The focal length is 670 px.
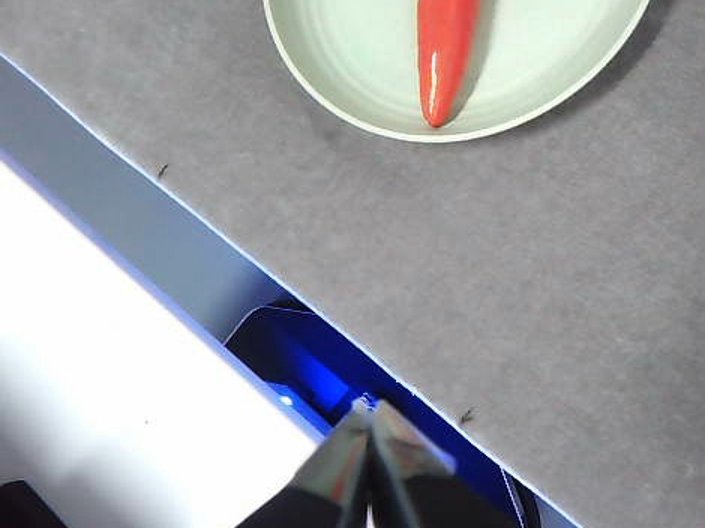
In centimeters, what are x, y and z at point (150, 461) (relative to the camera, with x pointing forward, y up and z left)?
(36.5, -10.7, 10.9)

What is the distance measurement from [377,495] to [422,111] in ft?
0.891

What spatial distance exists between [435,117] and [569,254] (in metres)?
0.094

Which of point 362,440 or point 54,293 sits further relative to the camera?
point 54,293

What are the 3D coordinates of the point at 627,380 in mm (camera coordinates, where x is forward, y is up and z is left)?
(312, -55, -129)

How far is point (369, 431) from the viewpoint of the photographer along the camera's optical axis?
11.6 centimetres

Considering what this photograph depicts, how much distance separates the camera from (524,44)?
346mm

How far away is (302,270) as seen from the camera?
1.195ft

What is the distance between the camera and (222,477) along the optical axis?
35.3 cm

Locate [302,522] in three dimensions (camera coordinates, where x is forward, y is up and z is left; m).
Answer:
(0.085, -0.033, 0.006)

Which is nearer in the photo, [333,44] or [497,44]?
[497,44]

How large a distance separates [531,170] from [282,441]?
0.616 ft

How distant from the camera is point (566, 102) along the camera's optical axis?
340 mm

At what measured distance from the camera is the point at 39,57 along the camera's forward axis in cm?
43.0

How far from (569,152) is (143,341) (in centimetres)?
24.7

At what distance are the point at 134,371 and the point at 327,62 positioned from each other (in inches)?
7.85

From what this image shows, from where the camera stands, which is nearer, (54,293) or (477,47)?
(477,47)

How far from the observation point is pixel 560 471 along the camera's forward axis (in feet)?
1.031

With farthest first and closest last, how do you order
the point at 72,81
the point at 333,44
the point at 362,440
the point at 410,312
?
the point at 72,81
the point at 333,44
the point at 410,312
the point at 362,440

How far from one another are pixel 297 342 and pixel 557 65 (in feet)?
2.342

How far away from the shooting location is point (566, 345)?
322 millimetres

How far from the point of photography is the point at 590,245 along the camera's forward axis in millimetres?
326

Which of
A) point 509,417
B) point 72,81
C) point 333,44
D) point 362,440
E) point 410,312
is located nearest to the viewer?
point 362,440
